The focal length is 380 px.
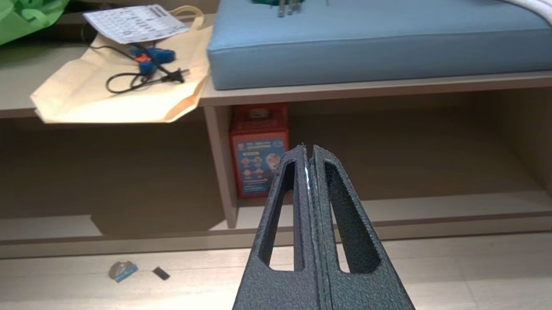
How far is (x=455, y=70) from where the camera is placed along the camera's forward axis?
701 millimetres

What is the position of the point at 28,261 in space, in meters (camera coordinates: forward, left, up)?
(0.937, 0.633, -0.273)

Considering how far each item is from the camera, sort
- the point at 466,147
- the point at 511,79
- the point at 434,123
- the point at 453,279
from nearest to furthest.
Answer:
the point at 511,79
the point at 453,279
the point at 466,147
the point at 434,123

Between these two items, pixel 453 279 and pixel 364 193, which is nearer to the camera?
pixel 453 279

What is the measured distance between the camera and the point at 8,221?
0.951 metres

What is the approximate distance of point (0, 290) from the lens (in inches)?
34.40

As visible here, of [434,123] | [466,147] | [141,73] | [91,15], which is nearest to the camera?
[141,73]

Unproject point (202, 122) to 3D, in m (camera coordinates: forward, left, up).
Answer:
(1.241, 0.242, 0.105)

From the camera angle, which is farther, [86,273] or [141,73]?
[86,273]

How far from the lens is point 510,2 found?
2.365 feet

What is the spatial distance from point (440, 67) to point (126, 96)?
0.579 meters

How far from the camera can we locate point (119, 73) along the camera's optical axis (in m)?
0.793

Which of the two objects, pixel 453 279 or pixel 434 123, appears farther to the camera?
pixel 434 123

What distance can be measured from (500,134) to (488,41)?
55.2 cm

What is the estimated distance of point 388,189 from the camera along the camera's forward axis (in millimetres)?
976

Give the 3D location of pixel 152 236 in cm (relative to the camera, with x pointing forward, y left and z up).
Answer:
(90.4, 29.9, -20.0)

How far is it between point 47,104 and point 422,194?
33.54 inches

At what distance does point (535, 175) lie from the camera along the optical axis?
3.201 ft

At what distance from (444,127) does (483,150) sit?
0.461 feet

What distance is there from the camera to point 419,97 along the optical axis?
1.239m

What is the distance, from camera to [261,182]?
3.116 ft

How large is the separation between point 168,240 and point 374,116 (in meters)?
0.744

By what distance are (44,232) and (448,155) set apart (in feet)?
3.576
